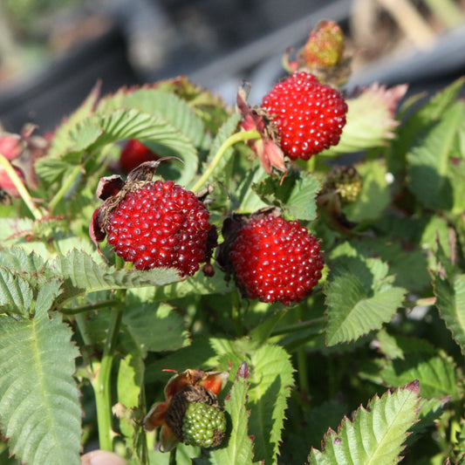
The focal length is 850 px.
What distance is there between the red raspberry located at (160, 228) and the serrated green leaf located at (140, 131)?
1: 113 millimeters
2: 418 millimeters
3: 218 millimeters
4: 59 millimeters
4: 59 millimeters
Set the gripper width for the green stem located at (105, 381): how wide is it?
4 millimeters
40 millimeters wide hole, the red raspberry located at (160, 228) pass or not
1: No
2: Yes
2: Yes
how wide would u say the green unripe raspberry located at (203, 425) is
10 millimeters
